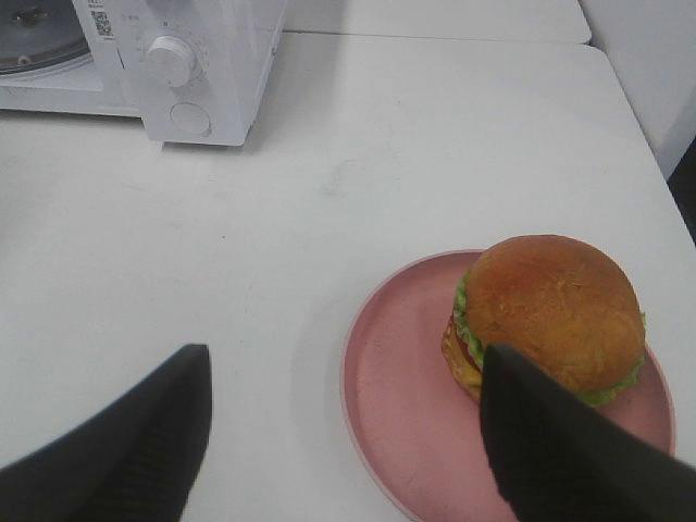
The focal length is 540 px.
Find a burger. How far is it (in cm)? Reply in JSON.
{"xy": [547, 296], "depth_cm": 29.1}
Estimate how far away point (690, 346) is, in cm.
39.2
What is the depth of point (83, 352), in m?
0.384
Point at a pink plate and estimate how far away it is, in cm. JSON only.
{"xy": [411, 421], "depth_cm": 34.6}
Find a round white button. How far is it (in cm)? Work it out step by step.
Position in the image: (170, 59)
Opposite edges: (160, 80), (183, 42)
Apparent size = √((183 − 160)² + (80 − 42)²) = 44 px
True size ≈ 3.7 cm
Distance = focal length × true size ÷ apparent size = 540 × 3.7 ÷ 44 = 45.4 cm
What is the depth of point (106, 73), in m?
0.467
